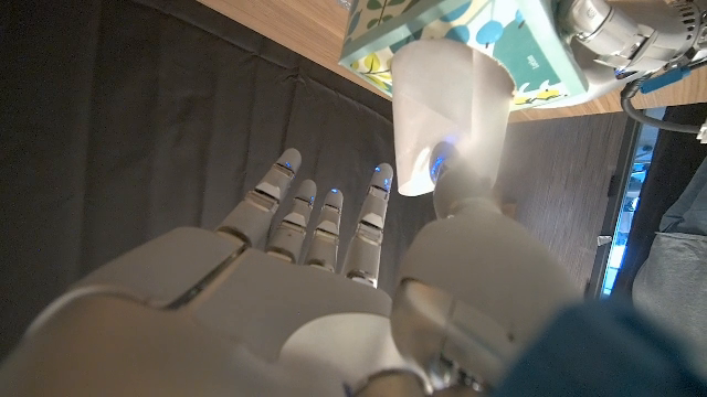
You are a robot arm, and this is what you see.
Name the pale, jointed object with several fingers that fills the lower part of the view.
a robot hand
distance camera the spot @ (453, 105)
11.0 cm
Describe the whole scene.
A pale robotic hand with its fingers extended is seen up close, with a white, tapered object by its thumb. Behind it, a teal and white box with a colorful printed design is next to another robotic hand at the upper right. Dark fabric and wood-toned surfaces fill the background, and something blurry and teal is at the bottom right.
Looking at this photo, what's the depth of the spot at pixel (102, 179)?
49.7 cm
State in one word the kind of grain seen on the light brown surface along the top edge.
wood
